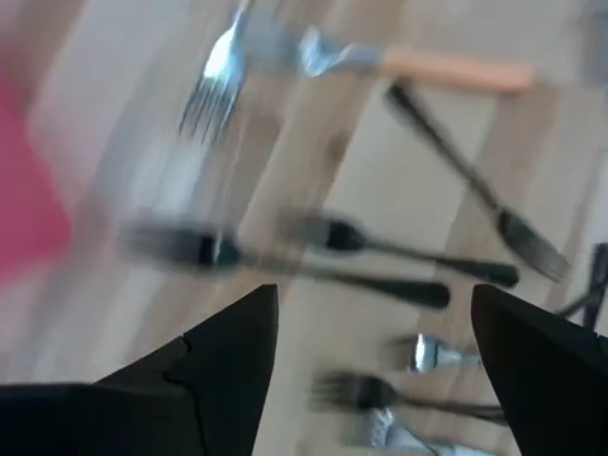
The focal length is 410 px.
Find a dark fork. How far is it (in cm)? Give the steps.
Location: (525, 241)
Opposite edges: (390, 88), (560, 279)
Span in pixels = √((560 - 390)² + (279 - 88)²) = 256 px
Physical span ≈ 18.4 cm
Depth = focal length · physical span / span in pixels = 410 · 18.4 / 256 = 29.5 cm
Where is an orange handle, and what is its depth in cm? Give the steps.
Location: (462, 71)
Opposite edges: (455, 87), (459, 54)
Span in pixels = √((459 - 455)² + (87 - 54)²) = 33 px
Physical span ≈ 2.2 cm
Depth = focal length · physical span / span in pixels = 410 · 2.2 / 33 = 27.3 cm
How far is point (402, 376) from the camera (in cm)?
27.0
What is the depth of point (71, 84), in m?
0.231
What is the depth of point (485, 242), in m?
0.285
